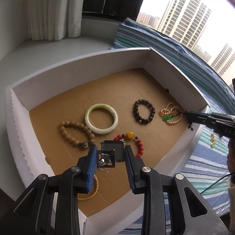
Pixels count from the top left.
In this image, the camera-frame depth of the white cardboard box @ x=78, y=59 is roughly 222 millimeters.
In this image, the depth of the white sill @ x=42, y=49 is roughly 387 millimeters.
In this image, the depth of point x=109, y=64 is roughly 311 millimeters.
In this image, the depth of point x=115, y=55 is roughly 289 millimeters.
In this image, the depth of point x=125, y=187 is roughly 207 millimeters.
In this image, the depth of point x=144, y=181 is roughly 70 millimeters.
